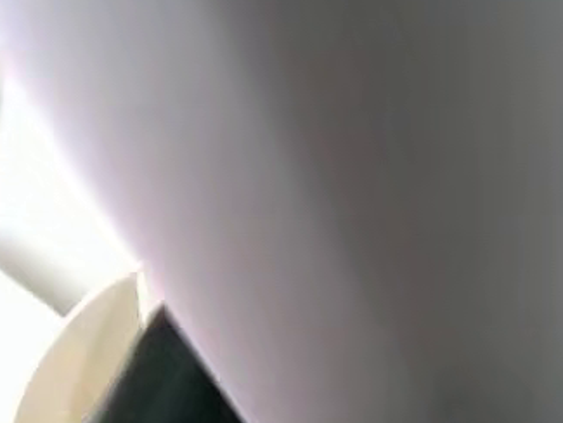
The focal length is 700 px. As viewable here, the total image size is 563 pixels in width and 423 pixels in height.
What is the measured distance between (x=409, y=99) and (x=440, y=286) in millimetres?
16

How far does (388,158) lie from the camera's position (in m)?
0.048

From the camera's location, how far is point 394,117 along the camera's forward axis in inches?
1.85

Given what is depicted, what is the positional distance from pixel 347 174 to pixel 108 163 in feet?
0.064

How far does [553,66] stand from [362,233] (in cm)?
1.8

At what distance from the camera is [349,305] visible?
0.187 ft

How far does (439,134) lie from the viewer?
4.8 centimetres

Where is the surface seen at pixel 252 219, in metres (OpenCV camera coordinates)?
(-0.002, 0.001, 0.054)

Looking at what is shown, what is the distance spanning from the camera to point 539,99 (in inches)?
1.91

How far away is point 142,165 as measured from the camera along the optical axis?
55 mm

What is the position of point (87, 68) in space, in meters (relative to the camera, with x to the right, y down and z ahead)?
(-0.013, -0.010, 0.051)

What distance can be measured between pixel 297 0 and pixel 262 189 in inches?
0.57

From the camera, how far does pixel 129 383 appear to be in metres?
0.067

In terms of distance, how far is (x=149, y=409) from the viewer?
64 mm

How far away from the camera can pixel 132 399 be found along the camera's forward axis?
0.065m

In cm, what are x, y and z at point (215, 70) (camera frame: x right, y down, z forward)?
(-0.4, -0.9, 4.7)
